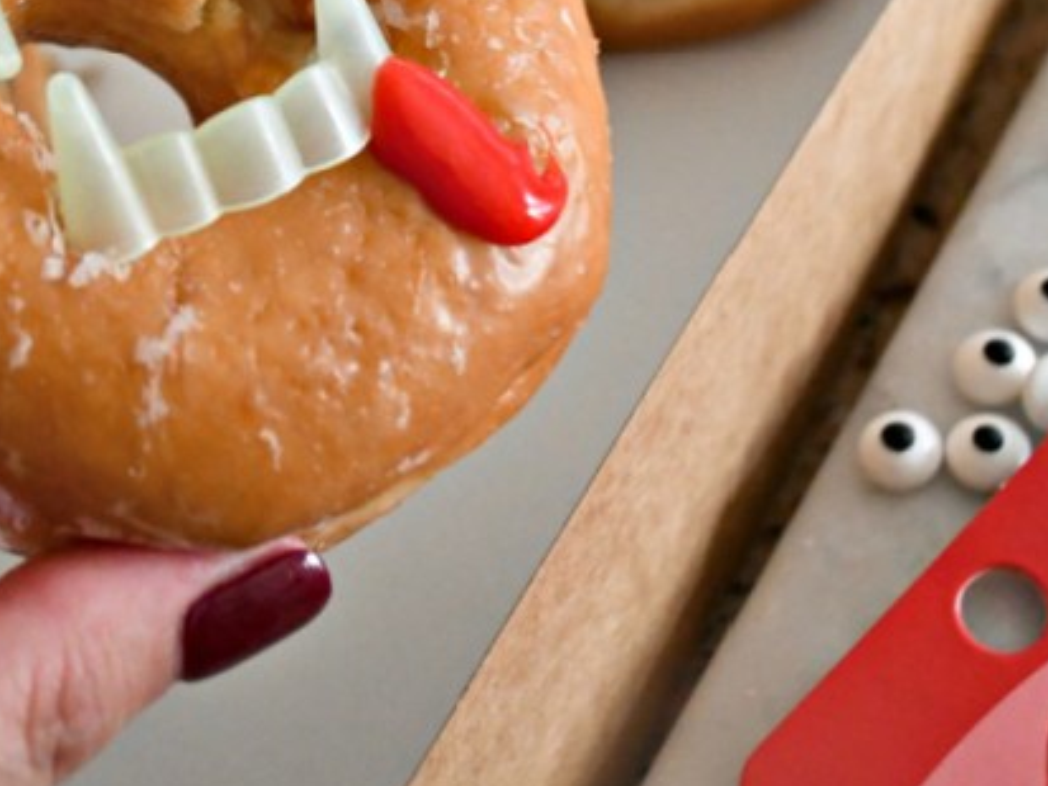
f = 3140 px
Figure out the length of the red candy tongue. In millimetres, please. Number only.
Answer:
23
How far should the jaws open to grab the red candy tongue, in millimetres? Number only.
Answer:
10
distance from camera to the glazed yeast donut at 3,186, in millimetres? Number only.
Answer:
312
Distance, the red candy tongue at 460,158 to the glazed yeast donut at 3,186, in millimetres? Number only.
Answer:
46
